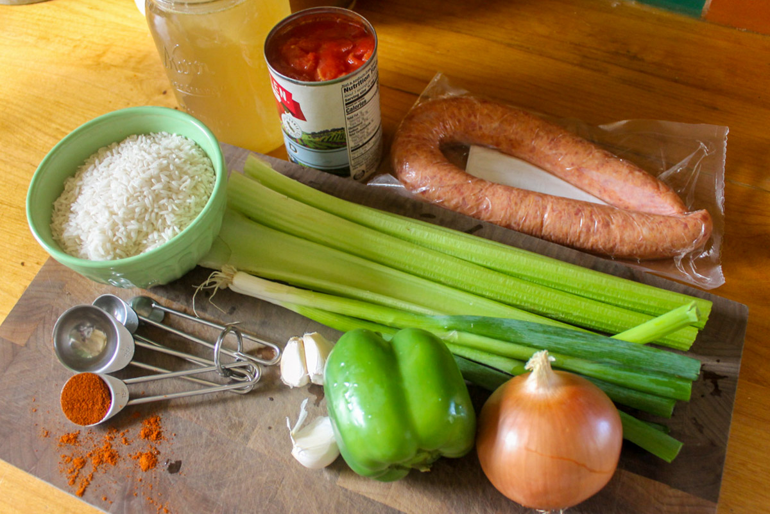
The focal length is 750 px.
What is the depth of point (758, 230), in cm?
53.8
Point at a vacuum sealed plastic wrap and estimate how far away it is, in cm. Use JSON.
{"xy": [573, 178], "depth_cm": 56.0}
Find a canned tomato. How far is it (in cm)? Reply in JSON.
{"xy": [328, 90], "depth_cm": 47.7}
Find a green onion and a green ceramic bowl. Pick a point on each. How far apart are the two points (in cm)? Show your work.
Green onion: pixel (461, 337), depth ≈ 44.8 cm
Green ceramic bowl: pixel (105, 135), depth ≈ 49.5 cm
Gap in the image plane ≈ 26.4 cm
Depth gap = 49.5 - 44.8 = 4.7 cm
Straight-line distance = sqrt(gap in the image plane^2 + depth gap^2) = sqrt(26.4^2 + 4.7^2) = 26.8 cm
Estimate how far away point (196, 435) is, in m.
0.454
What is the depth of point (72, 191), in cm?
47.7
